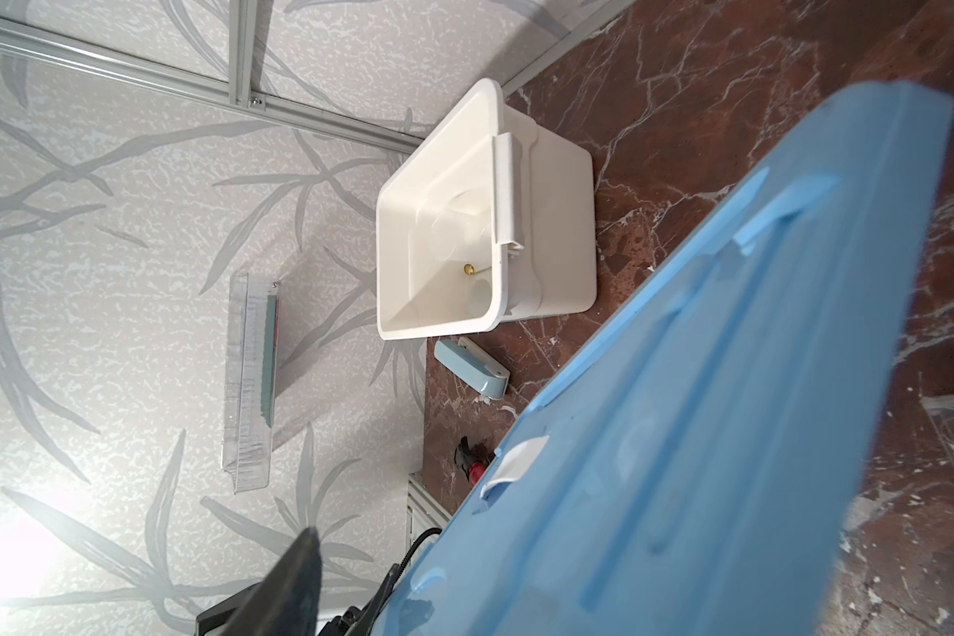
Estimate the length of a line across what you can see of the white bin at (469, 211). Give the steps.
Physical span ≈ 23.5 cm
Opposite edges: (478, 82), (488, 330)
Apparent span = √((488 − 478)² + (330 − 82)²) = 248 px
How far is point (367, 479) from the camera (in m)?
0.870
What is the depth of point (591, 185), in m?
0.455
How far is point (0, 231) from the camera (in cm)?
56.5
